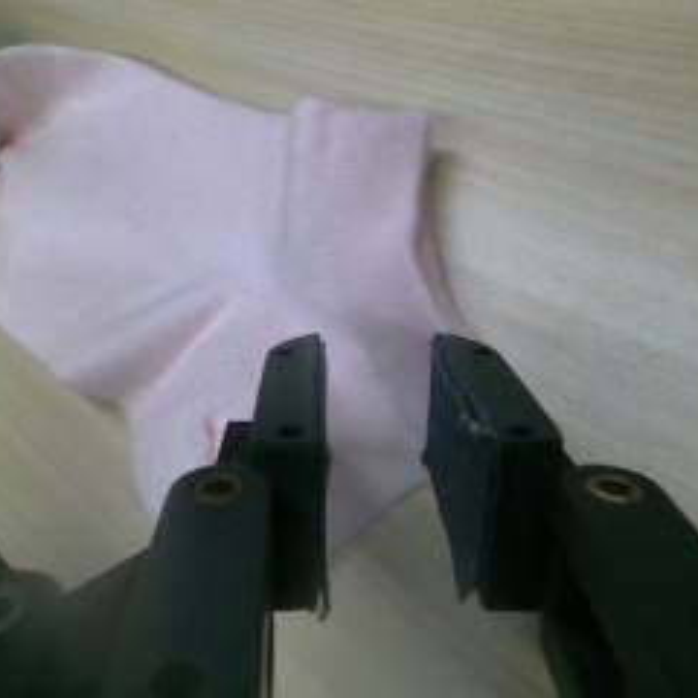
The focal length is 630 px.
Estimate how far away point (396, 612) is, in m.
0.109
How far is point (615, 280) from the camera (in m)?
0.106
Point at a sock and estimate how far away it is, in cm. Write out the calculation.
Position in the image: (175, 245)
Edges: (142, 495), (215, 98)
Span in pixels = √((215 - 142)² + (495 - 98)²) = 404 px
Physical span ≈ 9.7 cm
Depth = focal length × physical span / span in pixels = 630 × 9.7 / 404 = 15.1 cm
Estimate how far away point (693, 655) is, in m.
0.046
